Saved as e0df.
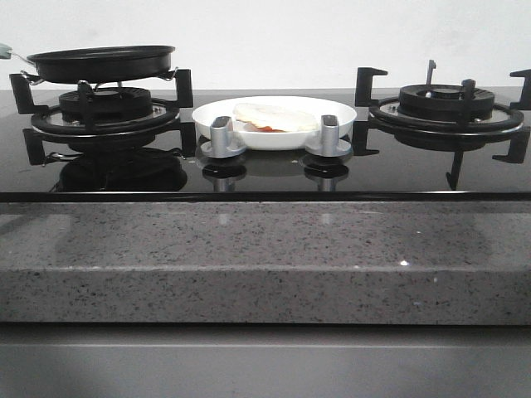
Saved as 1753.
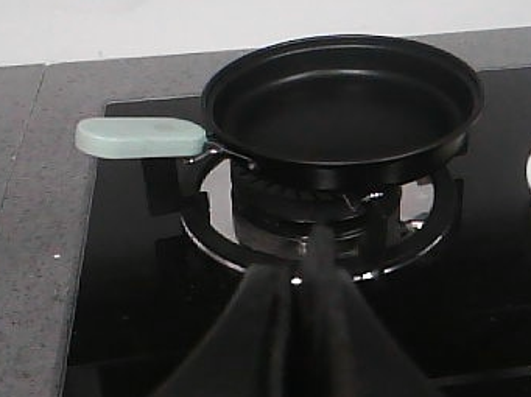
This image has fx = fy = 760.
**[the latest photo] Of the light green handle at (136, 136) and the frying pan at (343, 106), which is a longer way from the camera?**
It would be the frying pan.

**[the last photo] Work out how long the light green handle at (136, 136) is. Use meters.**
I make the light green handle at (136, 136) about 0.064 meters.

